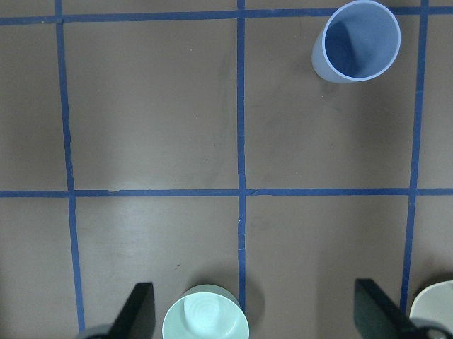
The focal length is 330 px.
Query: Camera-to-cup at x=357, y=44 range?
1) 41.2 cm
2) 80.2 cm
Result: 1) 41.2 cm
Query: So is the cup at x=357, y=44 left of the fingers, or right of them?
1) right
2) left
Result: 1) right
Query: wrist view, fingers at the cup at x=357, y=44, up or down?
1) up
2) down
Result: 1) up
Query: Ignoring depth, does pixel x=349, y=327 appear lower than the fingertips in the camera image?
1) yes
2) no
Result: 1) yes
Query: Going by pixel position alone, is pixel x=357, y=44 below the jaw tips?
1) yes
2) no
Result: 2) no
